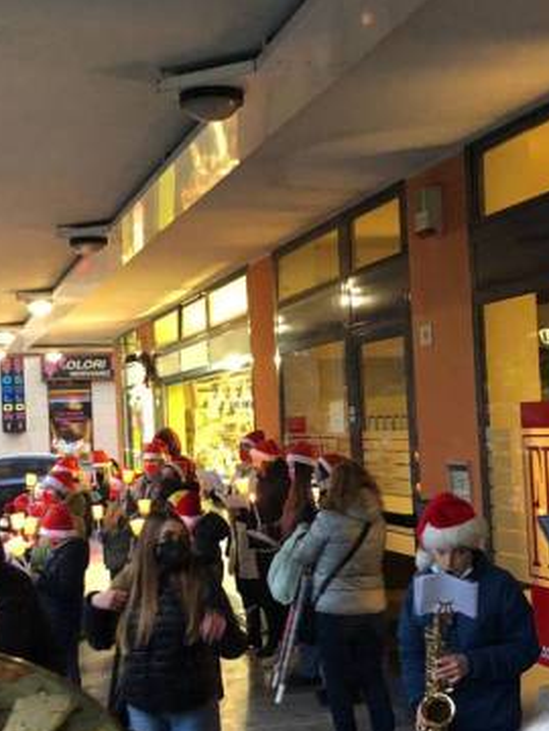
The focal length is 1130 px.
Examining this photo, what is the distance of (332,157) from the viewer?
7.72 m

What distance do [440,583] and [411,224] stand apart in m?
4.87

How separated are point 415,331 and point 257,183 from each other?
1628mm

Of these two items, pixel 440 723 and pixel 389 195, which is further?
pixel 389 195

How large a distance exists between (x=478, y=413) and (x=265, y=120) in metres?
2.43

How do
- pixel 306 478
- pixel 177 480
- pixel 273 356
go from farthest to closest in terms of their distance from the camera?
pixel 273 356
pixel 306 478
pixel 177 480

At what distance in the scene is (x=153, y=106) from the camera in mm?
8234

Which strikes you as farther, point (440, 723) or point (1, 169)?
point (1, 169)

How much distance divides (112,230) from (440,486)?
593cm

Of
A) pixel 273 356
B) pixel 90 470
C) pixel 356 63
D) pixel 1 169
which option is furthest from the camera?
pixel 90 470

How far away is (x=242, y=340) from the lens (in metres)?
13.4

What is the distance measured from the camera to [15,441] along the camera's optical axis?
36041 mm

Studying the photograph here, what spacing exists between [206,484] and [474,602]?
5550 mm

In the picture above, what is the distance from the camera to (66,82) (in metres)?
7.49

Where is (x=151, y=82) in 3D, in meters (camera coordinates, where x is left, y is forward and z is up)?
(0.83, 7.61, 1.91)

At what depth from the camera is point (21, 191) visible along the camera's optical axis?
35.8 ft

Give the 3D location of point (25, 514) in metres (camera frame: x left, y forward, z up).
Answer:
(2.28, 10.23, -1.37)

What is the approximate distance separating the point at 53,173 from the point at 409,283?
3.64 metres

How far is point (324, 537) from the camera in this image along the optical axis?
6169mm

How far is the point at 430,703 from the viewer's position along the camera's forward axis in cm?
388

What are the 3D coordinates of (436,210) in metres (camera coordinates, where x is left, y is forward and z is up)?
(-1.13, 7.96, 1.09)

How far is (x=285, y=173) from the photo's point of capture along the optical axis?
8.18 meters

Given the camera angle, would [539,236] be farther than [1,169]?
No
